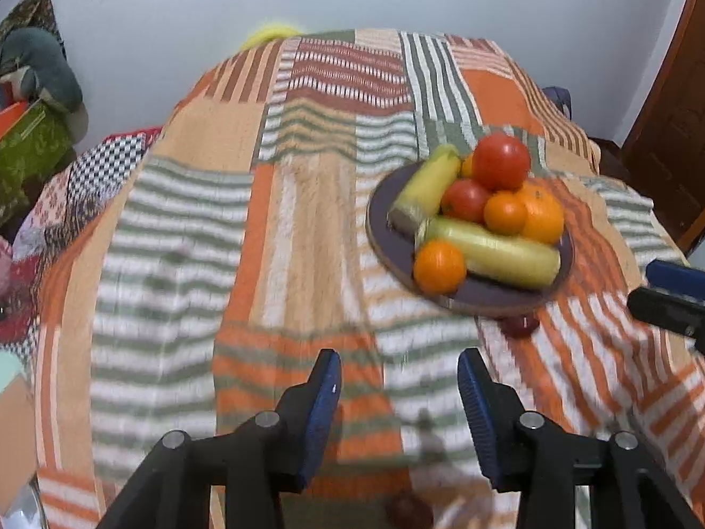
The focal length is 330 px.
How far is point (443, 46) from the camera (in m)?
0.530
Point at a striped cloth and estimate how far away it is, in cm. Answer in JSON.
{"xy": [187, 261], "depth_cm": 22.5}
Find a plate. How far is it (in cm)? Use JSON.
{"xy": [382, 229], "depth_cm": 26.8}
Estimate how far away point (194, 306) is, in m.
0.207
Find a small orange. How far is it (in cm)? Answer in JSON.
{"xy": [439, 267], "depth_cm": 21.9}
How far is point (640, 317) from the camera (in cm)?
13.2
